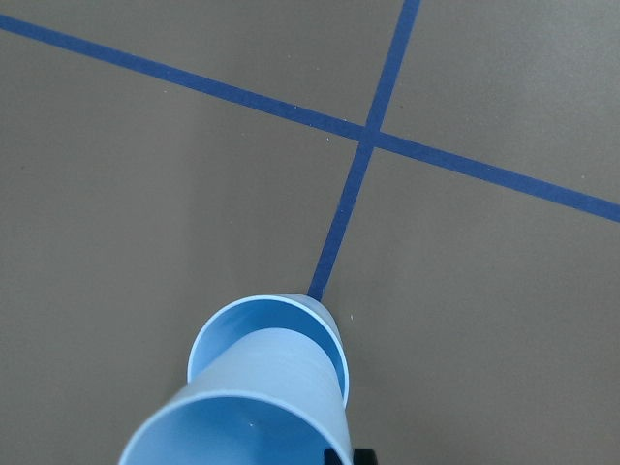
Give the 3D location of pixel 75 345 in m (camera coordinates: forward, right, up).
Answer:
(0.311, -0.164, -0.080)

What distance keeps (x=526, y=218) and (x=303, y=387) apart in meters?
0.191

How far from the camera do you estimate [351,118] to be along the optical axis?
0.940ft

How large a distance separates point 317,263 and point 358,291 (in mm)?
32

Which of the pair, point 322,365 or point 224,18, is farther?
point 224,18

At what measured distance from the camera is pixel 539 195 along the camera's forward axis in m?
0.271

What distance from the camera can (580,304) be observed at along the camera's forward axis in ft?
0.878

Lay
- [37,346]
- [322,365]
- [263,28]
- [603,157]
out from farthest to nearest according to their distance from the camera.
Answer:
[37,346] > [263,28] > [603,157] > [322,365]

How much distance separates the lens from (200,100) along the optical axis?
299 mm

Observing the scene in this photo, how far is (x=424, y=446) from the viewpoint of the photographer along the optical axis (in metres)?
0.279

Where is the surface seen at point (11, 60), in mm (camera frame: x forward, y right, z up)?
(318, -214, 122)

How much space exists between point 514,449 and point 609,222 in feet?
0.488

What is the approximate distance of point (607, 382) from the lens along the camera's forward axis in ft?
0.870

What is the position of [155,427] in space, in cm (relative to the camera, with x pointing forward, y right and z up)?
(15.3, -5.3, -6.7)

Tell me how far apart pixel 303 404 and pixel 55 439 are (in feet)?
0.874

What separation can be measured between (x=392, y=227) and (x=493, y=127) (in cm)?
8.7

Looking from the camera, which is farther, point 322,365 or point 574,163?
point 574,163

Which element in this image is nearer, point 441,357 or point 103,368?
point 441,357

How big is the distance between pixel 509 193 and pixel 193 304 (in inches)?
8.44

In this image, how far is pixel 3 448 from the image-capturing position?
1.043 feet

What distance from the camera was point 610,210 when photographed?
266 mm

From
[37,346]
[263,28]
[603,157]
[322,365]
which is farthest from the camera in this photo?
[37,346]

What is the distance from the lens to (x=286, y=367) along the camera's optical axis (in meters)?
0.159
